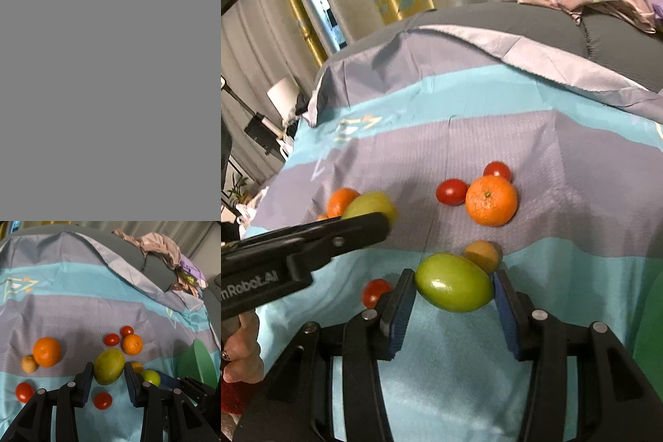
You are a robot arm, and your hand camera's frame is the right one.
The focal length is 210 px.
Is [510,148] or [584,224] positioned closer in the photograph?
[584,224]

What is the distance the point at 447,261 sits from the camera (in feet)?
0.368

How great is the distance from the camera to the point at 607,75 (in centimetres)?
21.5

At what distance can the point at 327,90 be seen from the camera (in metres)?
0.457

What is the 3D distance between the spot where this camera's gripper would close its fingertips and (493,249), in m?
0.038

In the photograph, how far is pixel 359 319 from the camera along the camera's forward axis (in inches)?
2.92

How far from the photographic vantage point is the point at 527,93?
0.291 m

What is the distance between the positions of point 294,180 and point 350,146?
18.9 cm

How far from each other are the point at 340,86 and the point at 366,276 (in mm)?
560

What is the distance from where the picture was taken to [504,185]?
0.157 metres

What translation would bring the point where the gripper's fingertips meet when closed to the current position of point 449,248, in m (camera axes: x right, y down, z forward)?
(-0.004, -0.013, 0.052)

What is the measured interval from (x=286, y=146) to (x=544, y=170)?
0.798 meters

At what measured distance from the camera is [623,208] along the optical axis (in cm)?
13.9

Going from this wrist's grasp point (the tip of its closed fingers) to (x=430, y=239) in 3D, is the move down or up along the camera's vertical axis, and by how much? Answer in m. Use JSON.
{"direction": "up", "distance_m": 0.020}

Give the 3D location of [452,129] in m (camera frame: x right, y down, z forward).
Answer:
(0.011, -0.111, 0.236)

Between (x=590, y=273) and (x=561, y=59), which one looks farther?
(x=561, y=59)

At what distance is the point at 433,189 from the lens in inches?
8.75

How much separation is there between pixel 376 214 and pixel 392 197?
0.384 feet

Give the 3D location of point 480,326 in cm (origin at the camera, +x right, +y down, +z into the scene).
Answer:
(2.6, 7.5, 13.2)

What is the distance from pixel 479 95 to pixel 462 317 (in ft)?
1.138

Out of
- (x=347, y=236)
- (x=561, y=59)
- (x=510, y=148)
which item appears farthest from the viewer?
(x=561, y=59)

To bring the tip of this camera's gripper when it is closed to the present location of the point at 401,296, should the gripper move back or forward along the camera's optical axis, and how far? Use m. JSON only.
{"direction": "back", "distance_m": 0.036}

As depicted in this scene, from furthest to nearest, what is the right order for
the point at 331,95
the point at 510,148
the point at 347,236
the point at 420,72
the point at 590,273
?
the point at 331,95
the point at 420,72
the point at 510,148
the point at 590,273
the point at 347,236

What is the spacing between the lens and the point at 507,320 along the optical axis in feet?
0.265

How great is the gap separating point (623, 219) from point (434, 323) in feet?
0.612

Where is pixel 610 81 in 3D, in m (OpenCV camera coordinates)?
(0.292, -0.253, 0.214)

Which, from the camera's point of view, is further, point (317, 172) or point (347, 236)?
point (317, 172)
